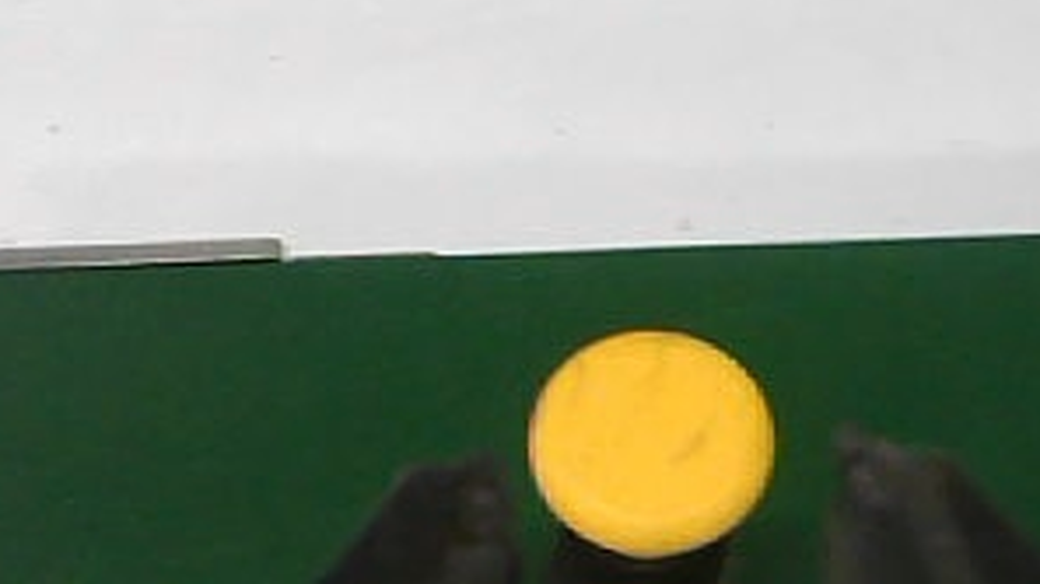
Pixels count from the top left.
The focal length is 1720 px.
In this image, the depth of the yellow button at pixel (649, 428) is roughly 282 millimeters.
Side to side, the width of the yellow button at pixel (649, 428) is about 39 millimeters.
